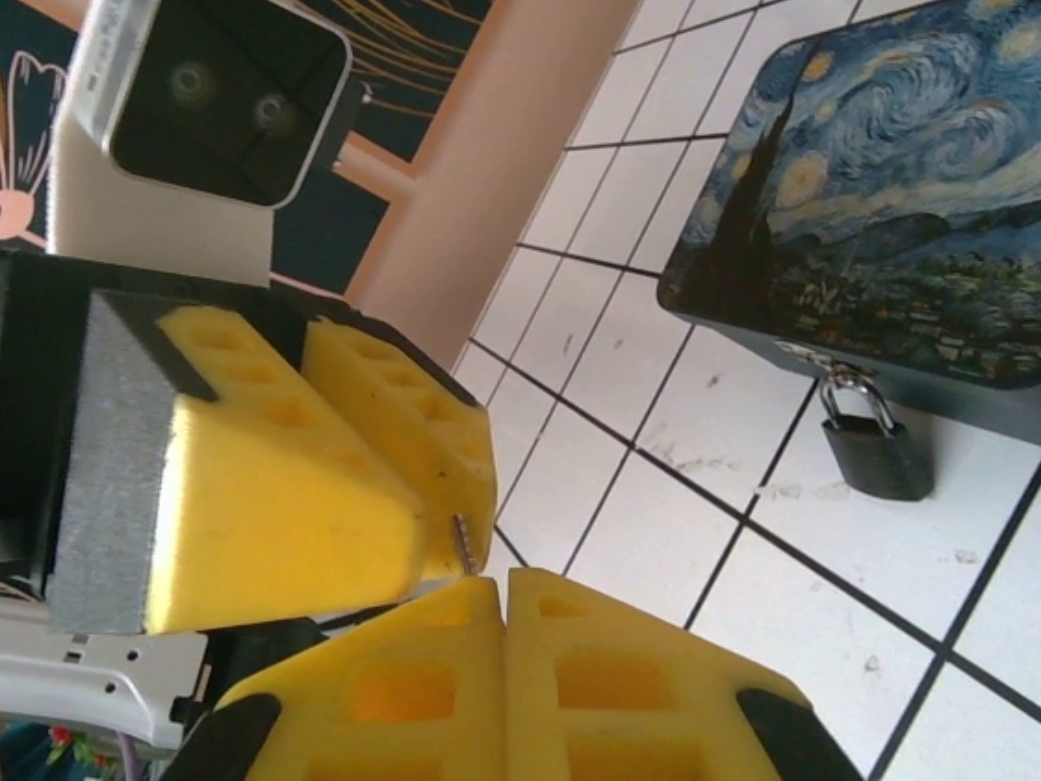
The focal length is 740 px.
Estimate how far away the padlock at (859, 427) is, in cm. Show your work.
Actual size ≈ 5.2 cm
Edges: (826, 373), (903, 500)
Size in the image = √((903 − 826)² + (500 − 373)²) = 149 px
Depth = focal length × actual size ÷ size in the image = 740 × 5.2 ÷ 149 = 25.8 cm
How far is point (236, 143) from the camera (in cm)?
15.7
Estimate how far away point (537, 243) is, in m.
0.653
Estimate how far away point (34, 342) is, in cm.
13.4
